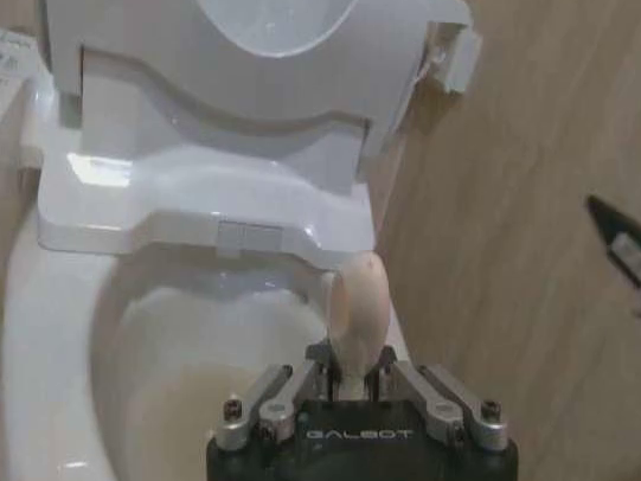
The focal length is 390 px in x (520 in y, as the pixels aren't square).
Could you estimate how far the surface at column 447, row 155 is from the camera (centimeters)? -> About 74.5 cm from the camera.
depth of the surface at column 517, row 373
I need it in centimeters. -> Around 56.8 cm.
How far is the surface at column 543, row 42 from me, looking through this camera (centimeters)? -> Looks like 57.3 cm.
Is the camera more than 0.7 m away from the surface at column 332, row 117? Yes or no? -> no
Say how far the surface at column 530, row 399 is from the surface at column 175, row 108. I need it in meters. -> About 0.559 m apart.
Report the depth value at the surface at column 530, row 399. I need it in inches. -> Approximately 21.4 in.
